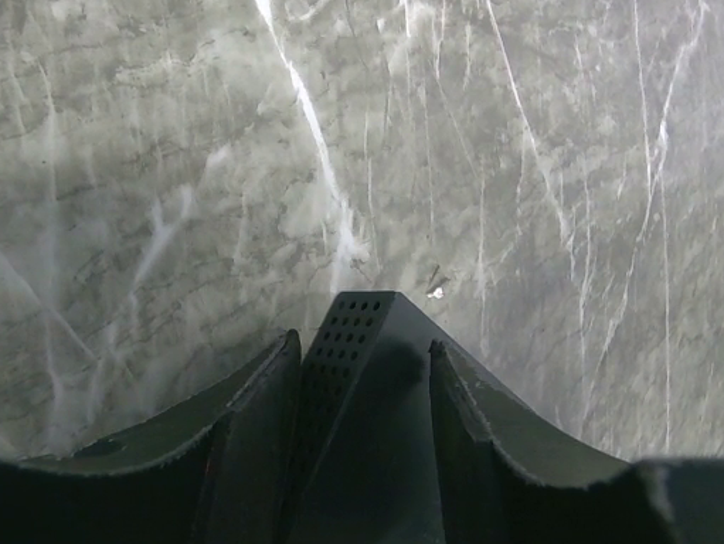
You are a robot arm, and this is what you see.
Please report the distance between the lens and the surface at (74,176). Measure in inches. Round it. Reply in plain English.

About 5 inches.

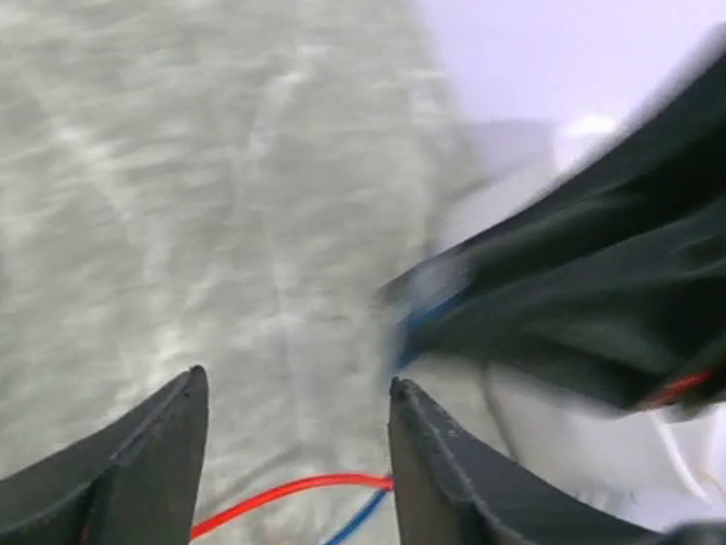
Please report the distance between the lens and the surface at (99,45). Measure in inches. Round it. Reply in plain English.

About 16 inches.

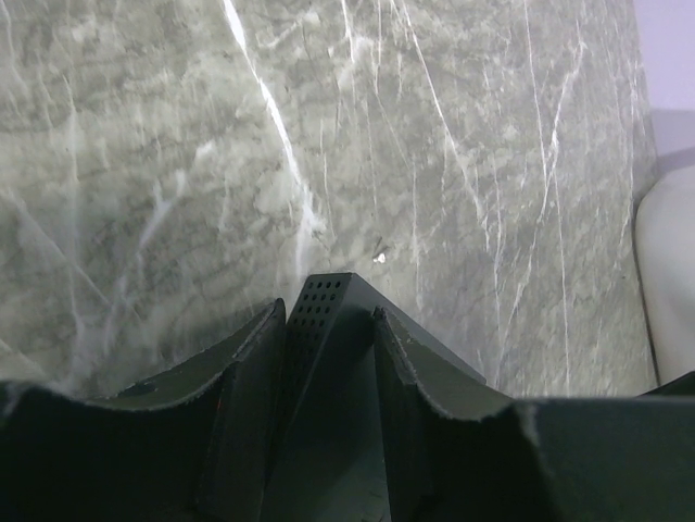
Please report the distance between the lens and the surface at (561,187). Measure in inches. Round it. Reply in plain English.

About 14 inches.

